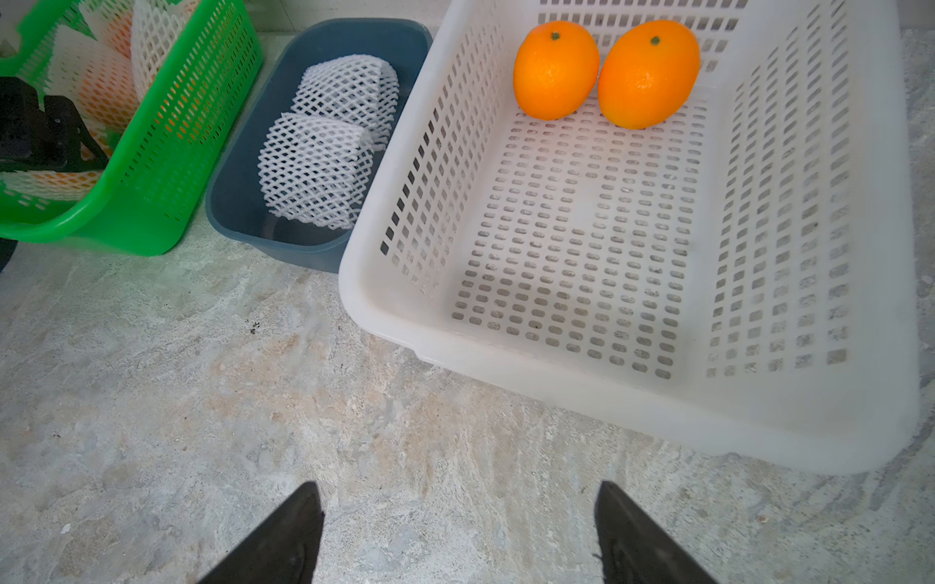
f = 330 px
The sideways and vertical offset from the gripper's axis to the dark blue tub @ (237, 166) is 0.204 metres left and 0.061 metres up.
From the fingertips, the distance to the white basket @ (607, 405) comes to 0.088 metres.
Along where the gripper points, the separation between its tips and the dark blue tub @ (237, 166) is 0.265 metres.
